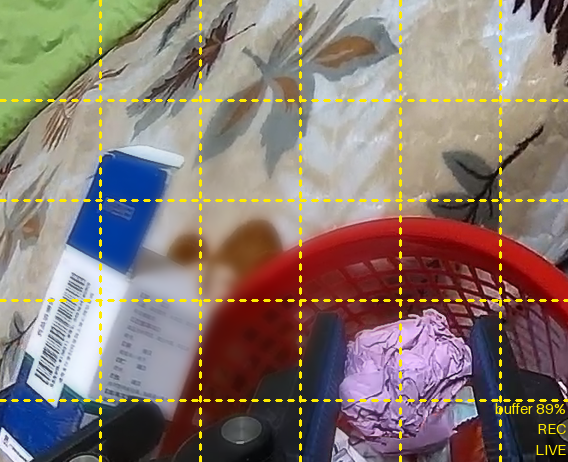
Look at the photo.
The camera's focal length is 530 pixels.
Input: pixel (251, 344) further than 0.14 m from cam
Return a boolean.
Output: true
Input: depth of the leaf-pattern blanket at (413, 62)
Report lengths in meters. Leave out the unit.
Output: 0.293
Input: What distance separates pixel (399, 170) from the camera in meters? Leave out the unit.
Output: 0.266
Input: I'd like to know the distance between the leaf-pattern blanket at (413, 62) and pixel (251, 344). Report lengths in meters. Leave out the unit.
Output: 0.182
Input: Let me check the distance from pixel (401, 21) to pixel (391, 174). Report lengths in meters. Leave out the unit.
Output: 0.120
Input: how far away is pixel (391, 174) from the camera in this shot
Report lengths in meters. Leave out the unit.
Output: 0.267
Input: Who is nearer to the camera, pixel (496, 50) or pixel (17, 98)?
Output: pixel (496, 50)
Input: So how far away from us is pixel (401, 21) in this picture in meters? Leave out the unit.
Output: 0.319
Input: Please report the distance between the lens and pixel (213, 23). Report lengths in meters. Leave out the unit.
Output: 0.518
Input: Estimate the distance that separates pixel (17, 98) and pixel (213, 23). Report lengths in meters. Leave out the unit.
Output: 0.379
